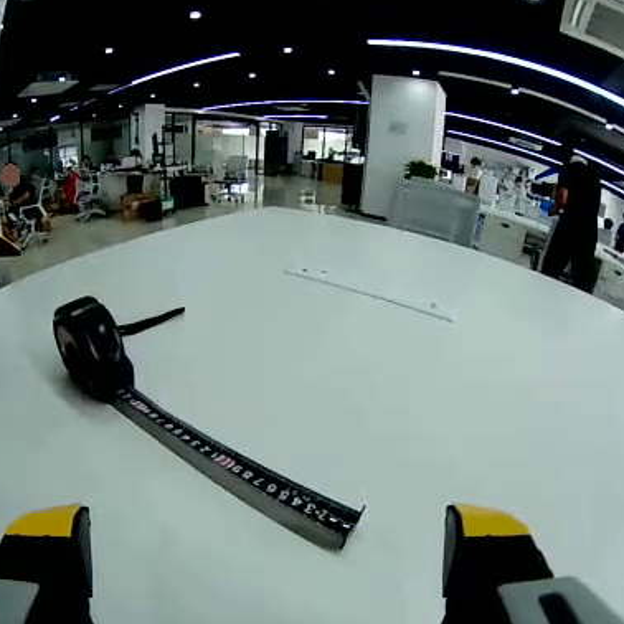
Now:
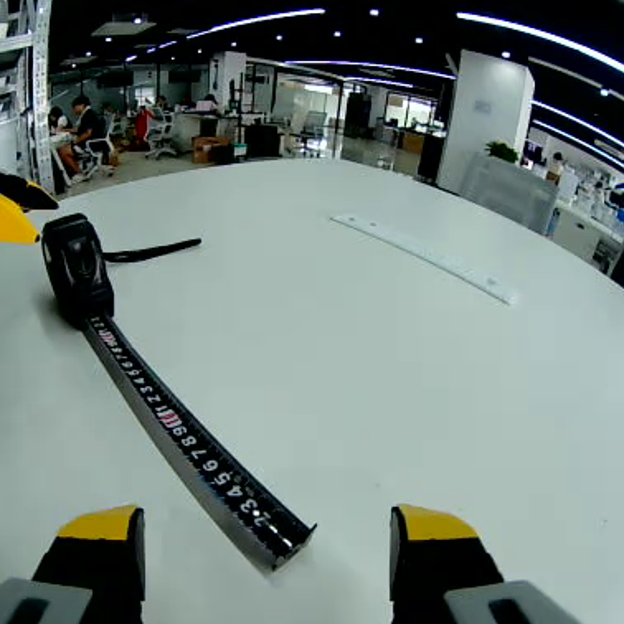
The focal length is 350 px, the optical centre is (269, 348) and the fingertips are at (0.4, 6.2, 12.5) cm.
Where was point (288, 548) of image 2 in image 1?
[347, 530]
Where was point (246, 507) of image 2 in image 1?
[309, 510]
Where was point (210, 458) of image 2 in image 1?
[269, 482]
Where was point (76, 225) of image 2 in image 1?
[92, 309]
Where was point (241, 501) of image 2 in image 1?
[303, 506]
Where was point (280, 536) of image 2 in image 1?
[340, 523]
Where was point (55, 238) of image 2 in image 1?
[75, 322]
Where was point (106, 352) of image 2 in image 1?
[144, 418]
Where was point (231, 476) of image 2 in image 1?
[290, 491]
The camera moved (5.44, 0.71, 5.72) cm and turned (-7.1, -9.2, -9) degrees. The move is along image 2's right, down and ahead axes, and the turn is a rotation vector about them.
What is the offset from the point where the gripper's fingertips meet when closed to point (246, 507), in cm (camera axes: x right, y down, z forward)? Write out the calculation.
In image 1: (309, 510)
Lens distortion: large, but it has little effect on this depth
Without the rotation = (309, 510) rotated by (7.1, 9.2, 9) degrees = (342, 472)
Disparity in x = 342 - 246 = 96 px
Pixels from centre = 342 - 269 = 73 px
Depth = (focal length * move right - pixels from centre * move ahead) / disparity = (350 * 5.44 - 73 * 5.72) / 96 = (1904 - 417.56) / 96 = 1486.44 / 96 = 15.5 cm
Right of the camera ~ -1.1 cm
Down from the camera ~ 7.5 cm
From the fingertips = (right, down, depth) - fingertips = (-1.1, 7.5, 15.5) - (0.4, 6.2, 12.5) = (-1.5, 1.3, 3.0) cm
Would closing now pinch that exact spot? no
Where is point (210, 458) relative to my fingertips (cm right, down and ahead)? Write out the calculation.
In image 1: (269, 482)
Lens distortion: small
Without the rotation = (269, 482) rotated by (7.1, 9.2, 9) degrees = (307, 438)
Disparity in x = 307 - 210 = 97 px
Pixels from centre = 307 - 269 = 38 px
Depth = (focal length * move right - pixels from centre * move ahead) / disparity = (350 * 5.44 - 38 * 5.72) / 97 = (1904 - 217.36) / 97 = 1686.64 / 97 = 17.4 cm
Right of the camera ~ -3.1 cm
Down from the camera ~ 5.7 cm
From the fingertips = (right, down, depth) - fingertips = (-3.1, 5.7, 17.4) - (0.4, 6.2, 12.5) = (-3.5, -0.5, 4.9) cm
Would closing now pinch that exact spot? no
